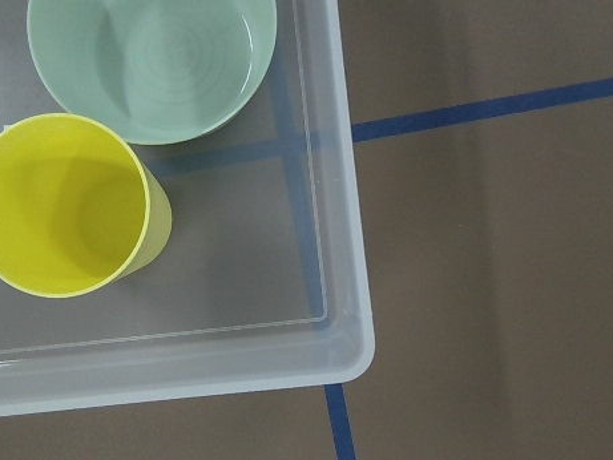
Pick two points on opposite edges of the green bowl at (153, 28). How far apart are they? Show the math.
Real size ≈ 12.2 cm
Edges: (28, 40), (274, 40)
Apparent size = 274 - 28 = 246 px
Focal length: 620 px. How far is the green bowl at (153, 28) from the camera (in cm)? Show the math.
Distance from the camera = focal length · real size / apparent size = 620 · 12.2 / 246 = 30.7 cm
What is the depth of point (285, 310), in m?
0.336
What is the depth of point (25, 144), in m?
0.273
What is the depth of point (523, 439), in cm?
33.7
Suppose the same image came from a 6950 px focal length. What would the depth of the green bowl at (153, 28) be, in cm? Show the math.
Distance from the camera = focal length · real size / apparent size = 6950 · 12.2 / 246 = 344.7 cm
